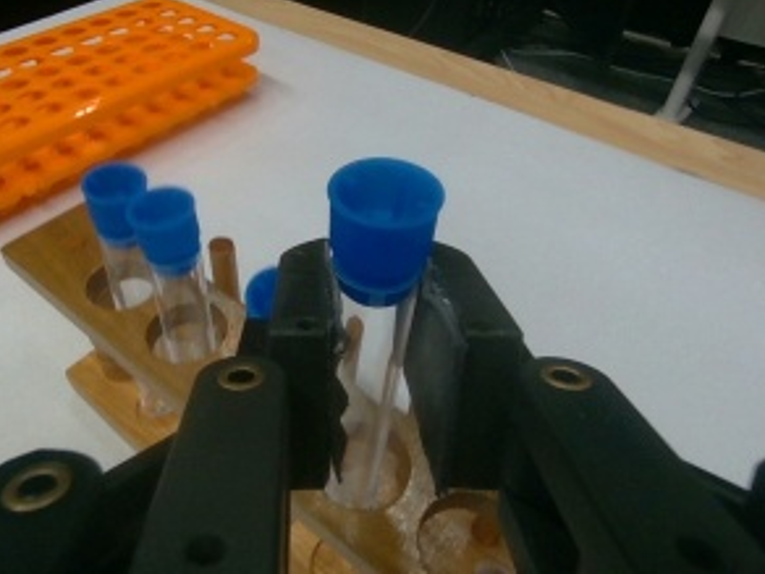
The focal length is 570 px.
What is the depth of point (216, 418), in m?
0.062
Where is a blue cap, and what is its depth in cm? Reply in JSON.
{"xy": [116, 182], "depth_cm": 14.8}
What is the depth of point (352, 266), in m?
0.076
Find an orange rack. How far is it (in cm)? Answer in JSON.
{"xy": [51, 103], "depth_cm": 33.5}
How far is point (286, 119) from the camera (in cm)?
40.7
